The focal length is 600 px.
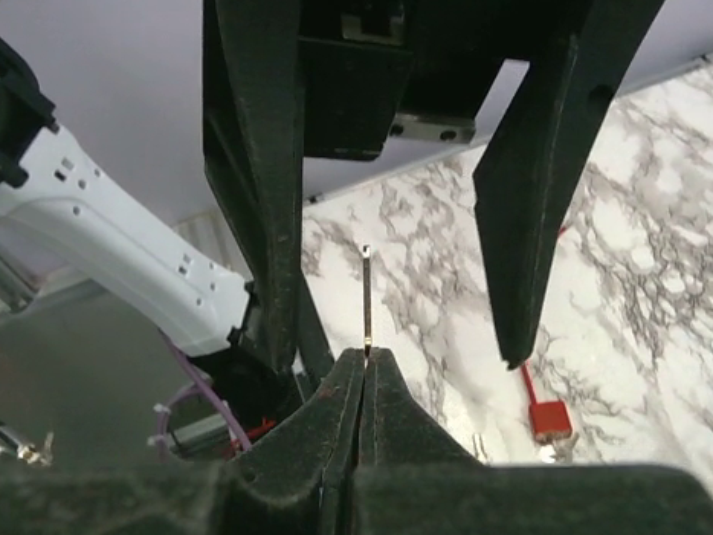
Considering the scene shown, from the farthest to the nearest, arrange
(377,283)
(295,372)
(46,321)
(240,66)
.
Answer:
(46,321) → (377,283) → (295,372) → (240,66)

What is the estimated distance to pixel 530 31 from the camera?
0.554ft

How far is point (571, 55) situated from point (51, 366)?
678 mm

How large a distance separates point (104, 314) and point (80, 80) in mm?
261

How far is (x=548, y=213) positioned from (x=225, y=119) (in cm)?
9.7

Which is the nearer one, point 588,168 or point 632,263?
point 632,263

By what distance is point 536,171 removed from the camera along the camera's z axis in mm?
166

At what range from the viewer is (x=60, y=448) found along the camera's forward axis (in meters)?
0.614

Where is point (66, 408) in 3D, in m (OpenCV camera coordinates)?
(-0.304, 0.149, 0.641)

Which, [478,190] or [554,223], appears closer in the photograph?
[554,223]

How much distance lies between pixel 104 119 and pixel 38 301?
9.74 inches

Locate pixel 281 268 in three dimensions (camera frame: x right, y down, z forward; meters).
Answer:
(-0.019, 0.000, 0.155)

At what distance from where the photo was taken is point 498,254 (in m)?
0.188

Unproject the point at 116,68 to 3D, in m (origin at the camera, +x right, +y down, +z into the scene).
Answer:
(-0.241, -0.200, 0.621)

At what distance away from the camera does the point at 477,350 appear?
1.974ft

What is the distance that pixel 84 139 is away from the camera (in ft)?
2.183

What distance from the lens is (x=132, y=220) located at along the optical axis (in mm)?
417

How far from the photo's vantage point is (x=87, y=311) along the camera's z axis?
723 millimetres

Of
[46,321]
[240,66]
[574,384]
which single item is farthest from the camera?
[46,321]

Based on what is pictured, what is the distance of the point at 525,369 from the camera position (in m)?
0.575

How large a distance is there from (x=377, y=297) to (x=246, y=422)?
194mm

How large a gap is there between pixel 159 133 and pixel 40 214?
336 millimetres
